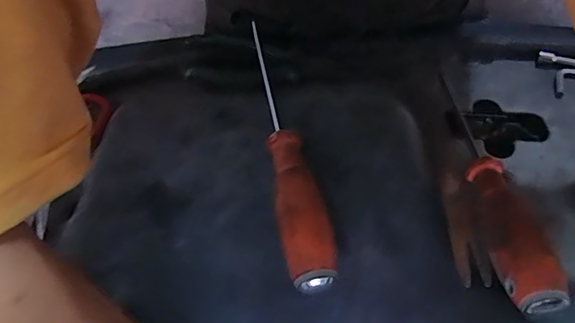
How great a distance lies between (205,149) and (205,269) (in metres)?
0.097

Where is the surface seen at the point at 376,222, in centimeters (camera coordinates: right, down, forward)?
(6.0, 4.1, 30.8)

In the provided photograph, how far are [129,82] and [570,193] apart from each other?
0.367 m

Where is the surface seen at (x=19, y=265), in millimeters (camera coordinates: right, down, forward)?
(-115, 45, 198)

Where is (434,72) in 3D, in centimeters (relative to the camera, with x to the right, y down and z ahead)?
(13.8, -8.3, 43.1)

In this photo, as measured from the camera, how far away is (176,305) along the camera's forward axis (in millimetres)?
290

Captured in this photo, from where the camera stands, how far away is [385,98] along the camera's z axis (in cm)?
41.0

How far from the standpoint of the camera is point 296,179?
0.295 metres

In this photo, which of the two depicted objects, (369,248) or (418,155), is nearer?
(369,248)

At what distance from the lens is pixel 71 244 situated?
0.306 m

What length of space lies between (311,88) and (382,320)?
21.4 centimetres

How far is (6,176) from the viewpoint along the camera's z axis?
18.7cm

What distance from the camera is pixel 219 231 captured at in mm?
316

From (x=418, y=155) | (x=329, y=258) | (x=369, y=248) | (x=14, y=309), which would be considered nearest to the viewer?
(x=14, y=309)

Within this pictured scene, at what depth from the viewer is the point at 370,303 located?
280 mm

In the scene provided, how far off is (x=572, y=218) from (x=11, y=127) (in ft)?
1.137

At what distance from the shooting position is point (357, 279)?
28.9 centimetres

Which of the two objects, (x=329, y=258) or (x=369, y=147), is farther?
(x=369, y=147)

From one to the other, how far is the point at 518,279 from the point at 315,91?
0.735ft

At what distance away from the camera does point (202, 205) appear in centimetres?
32.8

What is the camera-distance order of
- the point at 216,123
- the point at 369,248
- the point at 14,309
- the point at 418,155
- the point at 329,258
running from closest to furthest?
the point at 14,309
the point at 329,258
the point at 369,248
the point at 418,155
the point at 216,123

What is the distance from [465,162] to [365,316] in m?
0.142
